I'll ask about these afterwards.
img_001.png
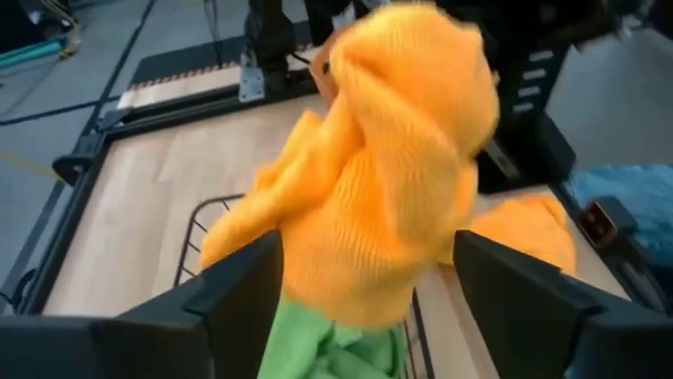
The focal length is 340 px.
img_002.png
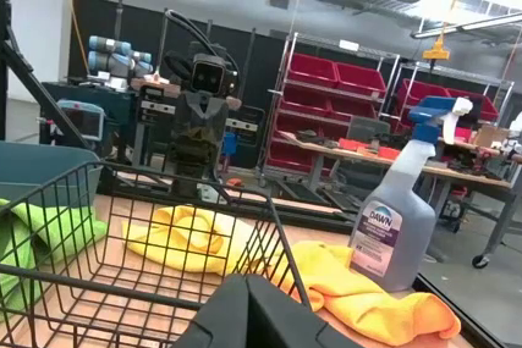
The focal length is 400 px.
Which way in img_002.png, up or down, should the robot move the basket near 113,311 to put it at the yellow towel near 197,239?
up
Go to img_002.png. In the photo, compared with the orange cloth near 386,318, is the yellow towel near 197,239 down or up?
up
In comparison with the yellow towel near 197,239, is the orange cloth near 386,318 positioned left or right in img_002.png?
right
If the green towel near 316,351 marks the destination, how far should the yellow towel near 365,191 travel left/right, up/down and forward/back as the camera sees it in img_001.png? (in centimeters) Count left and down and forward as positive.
(3, 14, 18)
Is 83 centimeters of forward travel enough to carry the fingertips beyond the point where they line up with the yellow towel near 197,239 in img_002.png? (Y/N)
Y
